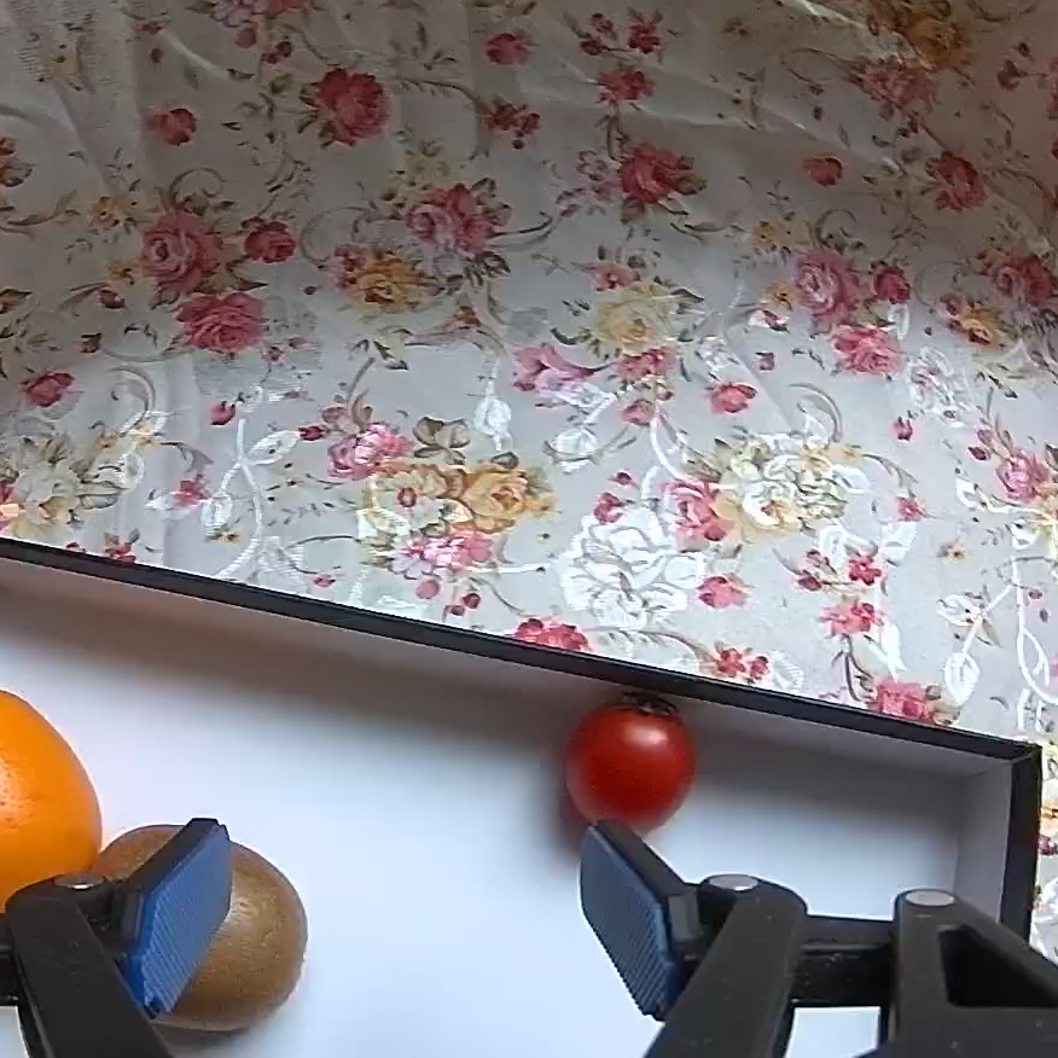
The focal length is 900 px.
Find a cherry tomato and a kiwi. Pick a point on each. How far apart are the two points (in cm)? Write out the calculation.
Cherry tomato: at (629, 762), depth ≈ 21.8 cm
Kiwi: at (255, 935), depth ≈ 20.2 cm
Offset across the image ≈ 9.9 cm
Depth offset = 21.8 - 20.2 = 1.6 cm
Distance = √(offset across the image² + depth offset²) = √(9.9² + 1.6²) = 10.0 cm
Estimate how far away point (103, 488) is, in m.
0.292
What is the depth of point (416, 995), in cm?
22.8
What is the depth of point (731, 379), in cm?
29.7
